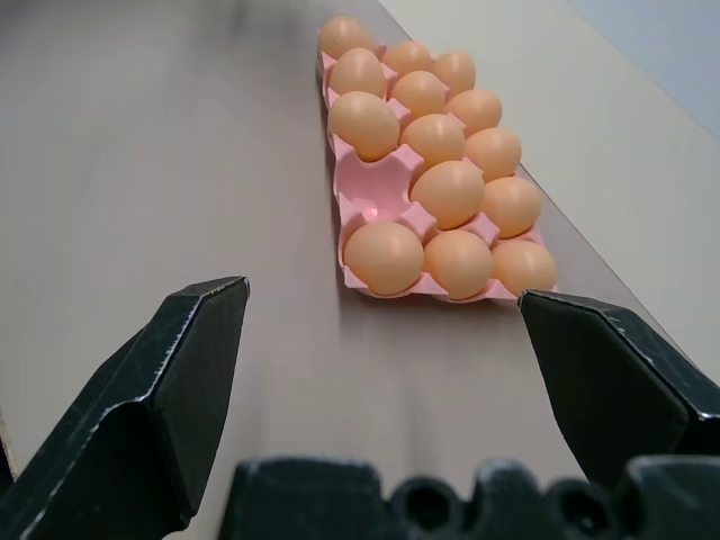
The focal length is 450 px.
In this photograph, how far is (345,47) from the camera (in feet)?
1.064

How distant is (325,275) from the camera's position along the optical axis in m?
0.248

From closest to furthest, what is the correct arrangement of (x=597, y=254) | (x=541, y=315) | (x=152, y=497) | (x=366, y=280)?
(x=152, y=497)
(x=541, y=315)
(x=366, y=280)
(x=597, y=254)

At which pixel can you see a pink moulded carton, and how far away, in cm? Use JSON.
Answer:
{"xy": [371, 194], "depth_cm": 27.7}

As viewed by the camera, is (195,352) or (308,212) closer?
(195,352)

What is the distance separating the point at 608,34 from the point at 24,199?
28.42 inches

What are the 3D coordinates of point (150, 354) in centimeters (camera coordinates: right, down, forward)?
(-2.9, 1.2, 6.2)

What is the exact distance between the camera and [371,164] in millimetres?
274

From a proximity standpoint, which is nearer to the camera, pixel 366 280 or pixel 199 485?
pixel 199 485

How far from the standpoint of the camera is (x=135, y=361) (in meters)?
0.061

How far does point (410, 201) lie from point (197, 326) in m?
0.215

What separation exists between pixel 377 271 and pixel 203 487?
0.153 metres

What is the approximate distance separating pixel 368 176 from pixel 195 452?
225 millimetres

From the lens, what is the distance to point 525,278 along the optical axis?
0.246 metres

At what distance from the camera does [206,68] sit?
322mm

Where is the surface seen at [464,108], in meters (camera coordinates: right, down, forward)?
(0.081, -0.119, 0.332)

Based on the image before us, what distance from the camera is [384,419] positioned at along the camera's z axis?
0.667ft

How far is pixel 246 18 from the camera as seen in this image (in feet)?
1.231
